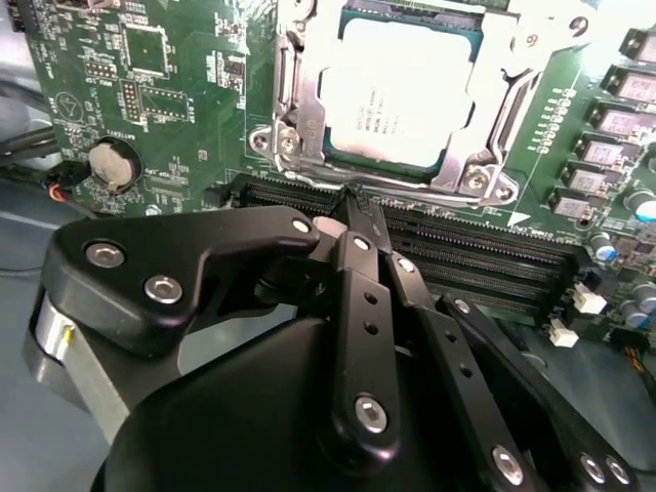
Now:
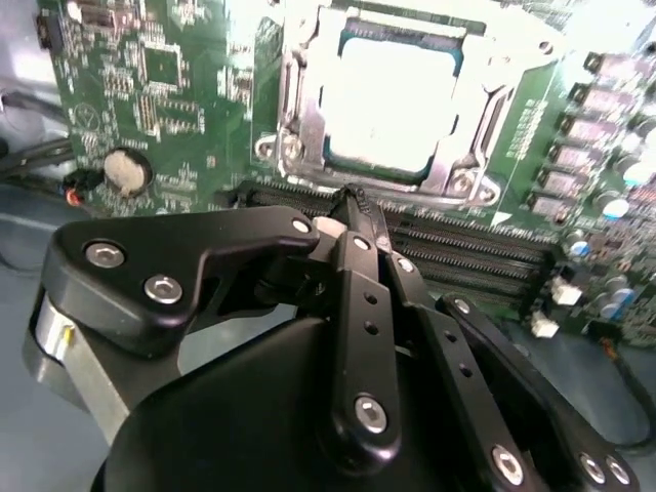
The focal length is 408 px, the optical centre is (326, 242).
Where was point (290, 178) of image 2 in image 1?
[288, 174]
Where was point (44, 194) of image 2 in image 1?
[32, 187]
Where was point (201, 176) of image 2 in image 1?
[192, 170]
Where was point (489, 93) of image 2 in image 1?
[510, 79]
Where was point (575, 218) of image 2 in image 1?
[602, 220]
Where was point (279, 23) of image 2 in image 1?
[272, 1]
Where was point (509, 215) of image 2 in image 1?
[528, 216]
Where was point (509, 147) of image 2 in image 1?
[531, 140]
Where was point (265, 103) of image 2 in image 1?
[260, 90]
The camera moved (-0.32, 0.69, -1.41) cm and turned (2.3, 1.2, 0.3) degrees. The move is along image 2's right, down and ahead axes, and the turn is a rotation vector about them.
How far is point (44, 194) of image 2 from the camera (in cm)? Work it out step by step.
Same point in image 1: (32, 187)
Lens distortion: small
Corrected for the turn = (32, 187) rotated by (-2.3, -1.2, -0.3) degrees = (20, 204)
Shift in x = 20 - 44 = -24 px
Pixels from centre = 20 - 326 = -306 px
Depth = (focal length × move right - pixels from centre × move ahead) / shift = (408 × (-0.32) - (-306) × (-1.41)) / (-24) = (-130.56 - 431.46) / (-24) = -562.02 / (-24) = 23.4 cm
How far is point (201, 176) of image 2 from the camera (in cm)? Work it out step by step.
Same point in image 1: (192, 170)
Lens distortion: small
Corrected for the turn = (192, 170) rotated by (-2.3, -1.2, -0.3) degrees = (183, 187)
Shift in x = 183 - 201 = -18 px
Pixels from centre = 183 - 326 = -143 px
Depth = (focal length × move right - pixels from centre × move ahead) / shift = (408 × (-0.32) - (-143) × (-1.41)) / (-18) = (-130.56 - 201.63) / (-18) = -332.19 / (-18) = 18.5 cm
